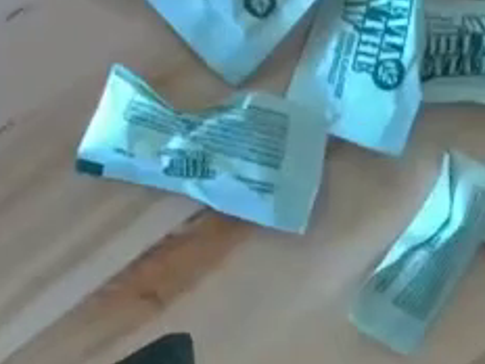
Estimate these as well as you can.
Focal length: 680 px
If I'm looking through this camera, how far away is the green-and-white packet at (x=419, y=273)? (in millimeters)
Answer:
about 201mm
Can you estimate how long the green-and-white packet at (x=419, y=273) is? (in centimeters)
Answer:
about 6.0cm
